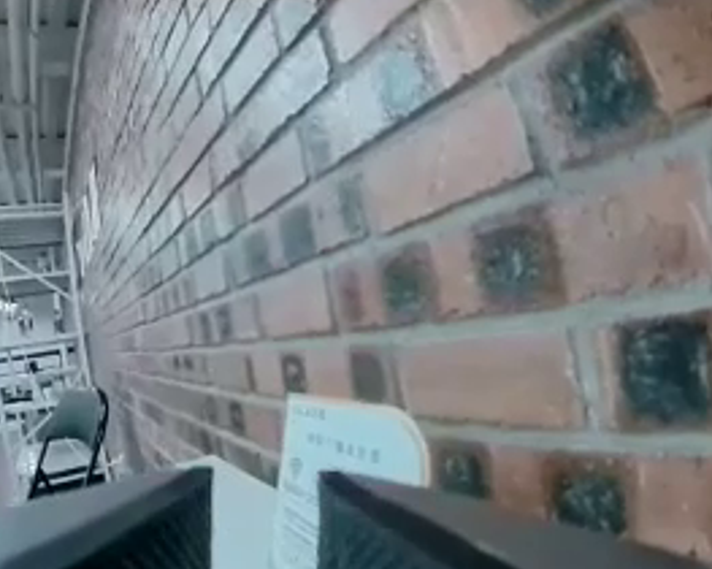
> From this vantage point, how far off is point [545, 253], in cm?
19.3
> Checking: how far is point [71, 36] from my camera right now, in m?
1.928
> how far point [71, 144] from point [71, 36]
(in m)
0.718
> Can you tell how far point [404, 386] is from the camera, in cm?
27.4
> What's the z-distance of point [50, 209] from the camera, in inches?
90.7
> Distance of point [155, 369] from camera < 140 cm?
Yep.
